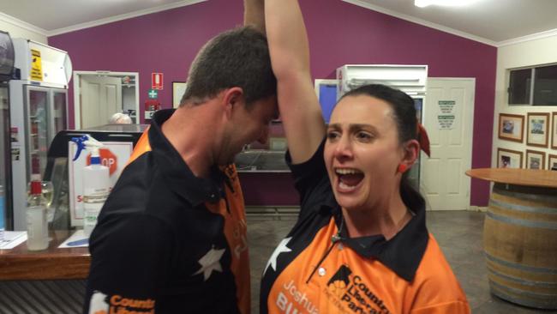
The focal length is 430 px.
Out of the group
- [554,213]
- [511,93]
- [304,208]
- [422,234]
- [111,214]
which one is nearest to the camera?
[111,214]

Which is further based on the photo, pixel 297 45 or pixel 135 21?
pixel 135 21

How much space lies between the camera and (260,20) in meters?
1.37

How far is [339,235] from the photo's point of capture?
3.85 feet

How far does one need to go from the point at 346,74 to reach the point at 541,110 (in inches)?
106

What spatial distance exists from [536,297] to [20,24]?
6758 mm

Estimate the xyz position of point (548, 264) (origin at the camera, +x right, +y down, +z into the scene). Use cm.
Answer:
(210, 84, 337)

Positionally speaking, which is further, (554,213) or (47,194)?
(554,213)

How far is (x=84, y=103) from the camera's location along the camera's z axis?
720cm

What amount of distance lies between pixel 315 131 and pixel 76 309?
103 cm

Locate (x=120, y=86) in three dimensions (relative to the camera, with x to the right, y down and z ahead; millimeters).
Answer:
(-3043, -1361, 8328)

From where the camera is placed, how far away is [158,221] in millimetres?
913

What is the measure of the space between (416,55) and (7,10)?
231 inches

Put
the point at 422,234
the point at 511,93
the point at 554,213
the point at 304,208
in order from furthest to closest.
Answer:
the point at 511,93, the point at 554,213, the point at 304,208, the point at 422,234

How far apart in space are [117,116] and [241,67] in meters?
3.47

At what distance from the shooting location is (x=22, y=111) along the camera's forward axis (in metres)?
3.95

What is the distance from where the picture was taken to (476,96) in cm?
718

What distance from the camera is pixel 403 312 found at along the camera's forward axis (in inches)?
38.7

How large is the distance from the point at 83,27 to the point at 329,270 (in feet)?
23.0

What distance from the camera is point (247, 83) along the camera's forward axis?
1.10 meters

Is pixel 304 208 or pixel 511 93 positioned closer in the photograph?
pixel 304 208

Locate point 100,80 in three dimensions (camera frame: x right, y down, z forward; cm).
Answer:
(-317, -137, 772)

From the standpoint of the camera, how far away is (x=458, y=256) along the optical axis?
4.98 meters
